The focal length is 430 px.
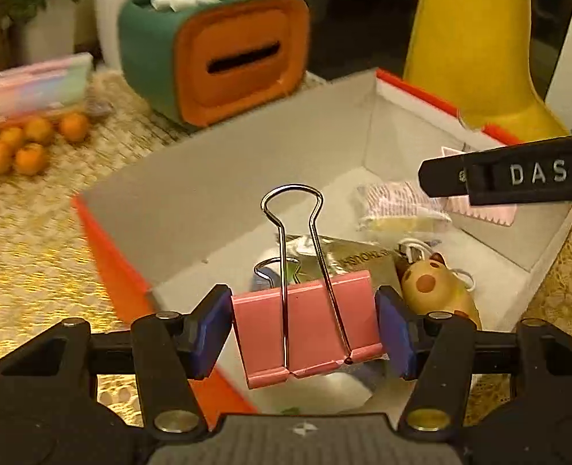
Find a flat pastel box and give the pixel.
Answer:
[28,87]

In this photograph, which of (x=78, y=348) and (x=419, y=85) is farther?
(x=419, y=85)

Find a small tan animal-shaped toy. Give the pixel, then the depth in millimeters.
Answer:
[437, 285], 252 millimeters

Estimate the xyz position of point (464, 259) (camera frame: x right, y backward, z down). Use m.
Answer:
(0.152, -0.347, 0.025)

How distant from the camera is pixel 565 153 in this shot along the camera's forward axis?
9.8cm

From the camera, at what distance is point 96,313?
0.962 ft

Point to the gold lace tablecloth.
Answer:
(10, 244)

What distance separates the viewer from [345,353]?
13.5 centimetres

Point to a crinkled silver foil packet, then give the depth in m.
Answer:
[352, 260], 0.252 m

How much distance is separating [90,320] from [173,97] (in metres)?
0.224

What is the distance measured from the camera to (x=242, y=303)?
13.6 cm

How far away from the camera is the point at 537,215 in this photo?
11.69 inches

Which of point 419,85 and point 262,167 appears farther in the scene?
point 419,85

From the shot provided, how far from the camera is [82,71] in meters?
0.474

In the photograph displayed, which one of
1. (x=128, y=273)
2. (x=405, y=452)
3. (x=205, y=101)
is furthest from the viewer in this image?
(x=205, y=101)

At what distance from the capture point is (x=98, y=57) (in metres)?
1.563

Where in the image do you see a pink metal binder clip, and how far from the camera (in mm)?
(309, 327), 136 mm

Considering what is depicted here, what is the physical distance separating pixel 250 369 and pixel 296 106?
0.749 feet

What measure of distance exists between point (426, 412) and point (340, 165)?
0.354 m

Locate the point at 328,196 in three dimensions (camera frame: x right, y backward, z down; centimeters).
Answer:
(3.9, -39.3, -3.2)

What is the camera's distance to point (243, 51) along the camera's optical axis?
0.420 meters

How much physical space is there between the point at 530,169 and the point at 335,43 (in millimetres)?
1882
